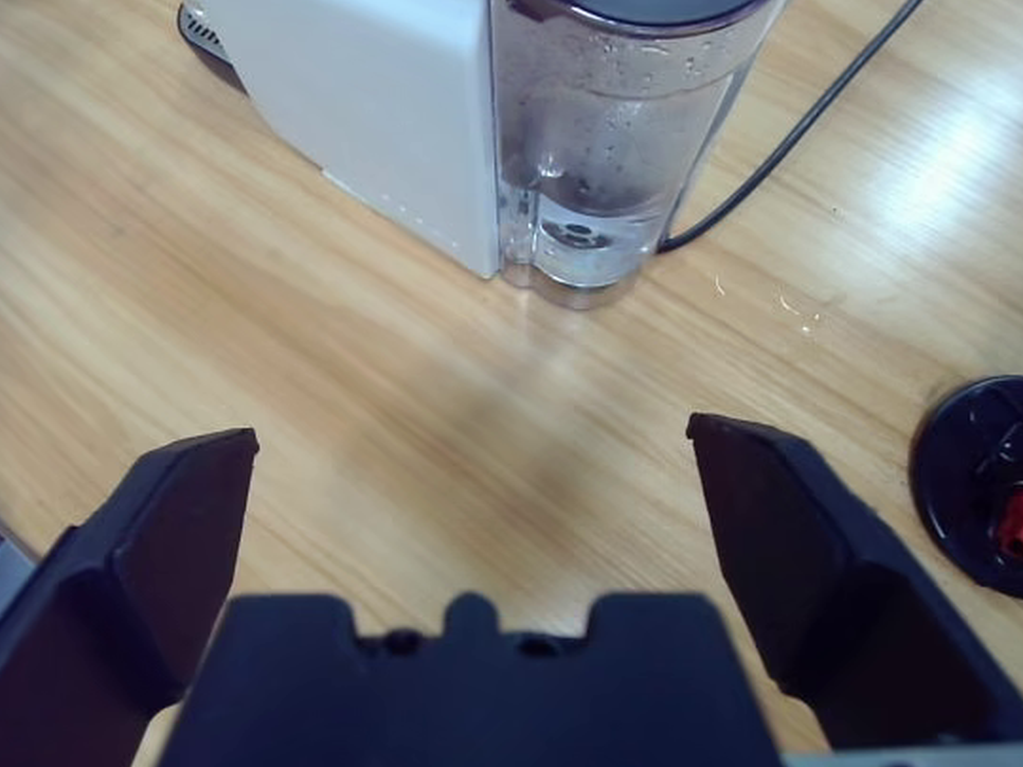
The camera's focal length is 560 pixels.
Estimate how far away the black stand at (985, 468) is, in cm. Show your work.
True size ≈ 10.0 cm
Opposite edges: (985, 381), (985, 586)
Apparent size = 586 - 381 = 205 px
Distance = focal length · true size / apparent size = 560 · 10.0 / 205 = 27.3 cm
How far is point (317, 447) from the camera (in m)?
0.30
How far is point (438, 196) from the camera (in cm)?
26.7
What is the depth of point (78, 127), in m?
0.36
